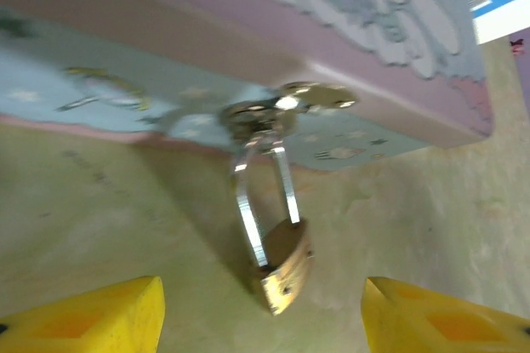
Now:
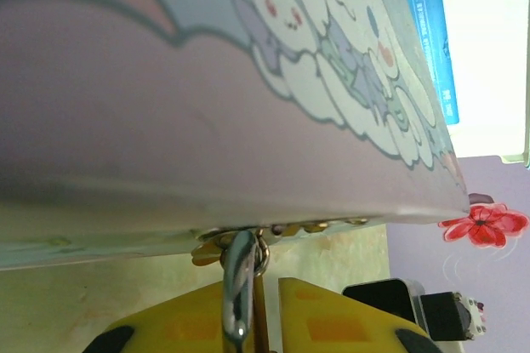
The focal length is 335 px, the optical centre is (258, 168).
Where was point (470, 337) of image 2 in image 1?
out of view
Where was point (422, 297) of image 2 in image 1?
out of view
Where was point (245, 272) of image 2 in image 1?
moved
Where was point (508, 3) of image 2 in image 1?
out of view
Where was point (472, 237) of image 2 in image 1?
out of view
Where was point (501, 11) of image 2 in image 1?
out of view
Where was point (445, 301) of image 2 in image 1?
out of view
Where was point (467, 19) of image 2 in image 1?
out of view
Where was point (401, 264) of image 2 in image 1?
out of view
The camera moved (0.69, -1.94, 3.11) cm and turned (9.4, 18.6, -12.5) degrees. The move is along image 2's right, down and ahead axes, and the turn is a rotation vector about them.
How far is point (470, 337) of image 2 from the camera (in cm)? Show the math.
Match in image 1: out of view, so can't triangulate
Estimated depth: about 16.8 cm
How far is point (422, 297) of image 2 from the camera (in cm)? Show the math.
Match in image 1: out of view, so can't triangulate
Estimated depth: about 17.7 cm
